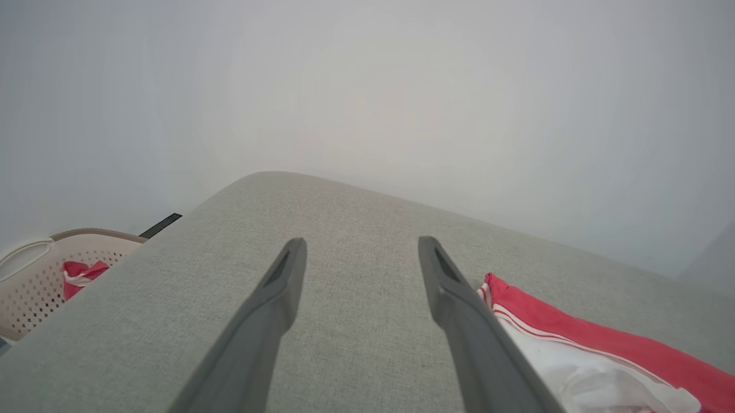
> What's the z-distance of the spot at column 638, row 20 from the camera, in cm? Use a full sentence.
The z-distance from the camera to the spot at column 638, row 20 is 42.7 cm.
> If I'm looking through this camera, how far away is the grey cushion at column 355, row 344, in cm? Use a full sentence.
The grey cushion at column 355, row 344 appears at a camera distance of 23.9 cm.
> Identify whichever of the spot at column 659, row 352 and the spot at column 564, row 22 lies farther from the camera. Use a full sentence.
Between the spot at column 659, row 352 and the spot at column 564, row 22, the greater distance from the camera belongs to the spot at column 564, row 22.
